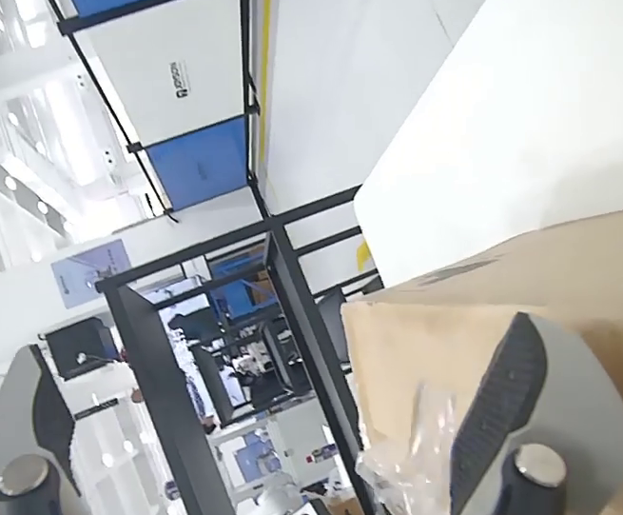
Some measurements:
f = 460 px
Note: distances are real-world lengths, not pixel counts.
**Question:** Straight-line distance, the spot at (420,237) to the spot at (546,229)?
**Answer:** About 23.3 cm

**Question:** Straight-line distance, the spot at (374,357) to the spot at (60,513)?
**Answer:** About 23.3 cm

**Question:** Straight-line distance, the spot at (586,111) to the spot at (615,120)?
**Answer:** About 2.1 cm

**Question:** Compute the depth of the spot at (420,237) in camera coordinates.
**Answer:** About 55.9 cm

**Question:** Where along the depth axis is the spot at (374,357), counting from the camera?
**Answer:** About 28.6 cm

**Question:** Depth-wise, how much farther is the spot at (586,111) than the spot at (531,436)?
**Answer:** About 20.9 cm

**Question:** Looking at this photo, is the spot at (615,120) or the spot at (60,513) farther from where the picture was taken?
**Answer:** The spot at (615,120)

